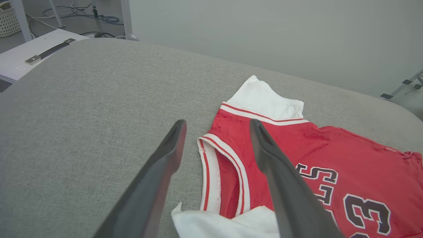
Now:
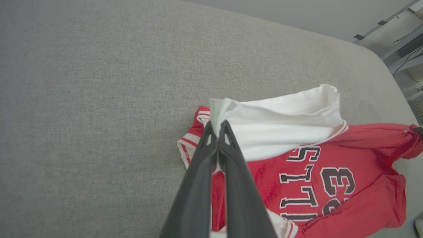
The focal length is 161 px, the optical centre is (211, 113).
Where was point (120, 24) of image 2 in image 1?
[173, 64]
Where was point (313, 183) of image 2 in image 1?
[334, 208]
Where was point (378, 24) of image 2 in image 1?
[404, 84]
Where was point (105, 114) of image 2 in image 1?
[151, 111]
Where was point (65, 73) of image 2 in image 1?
[132, 85]
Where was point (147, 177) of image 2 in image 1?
hidden
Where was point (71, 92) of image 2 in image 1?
[133, 96]
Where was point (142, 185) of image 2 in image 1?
hidden
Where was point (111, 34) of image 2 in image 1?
[166, 69]
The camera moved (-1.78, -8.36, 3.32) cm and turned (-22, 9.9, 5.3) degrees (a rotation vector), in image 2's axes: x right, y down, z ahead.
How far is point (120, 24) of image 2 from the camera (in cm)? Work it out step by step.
Match in image 1: (173, 64)
Lens distortion: small
Without the rotation = (173, 64) rotated by (22, -9.9, -5.3) degrees = (119, -17)
Parallax in y = -17 - 24 = -41 px
Pixels from centre = -17 - 113 = -130 px
Depth = (focal length × move down - pixels from centre × move ahead) / parallax = (161 × (-8.36) - (-130) × 3.32) / (-41) = (-1345.96 - (-431.6)) / (-41) = -914.36 / (-41) = 22.3 cm
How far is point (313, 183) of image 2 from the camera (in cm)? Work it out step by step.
Match in image 1: (334, 208)
Lens distortion: too large to triangulate
Depth by eye ≈ 23.2 cm
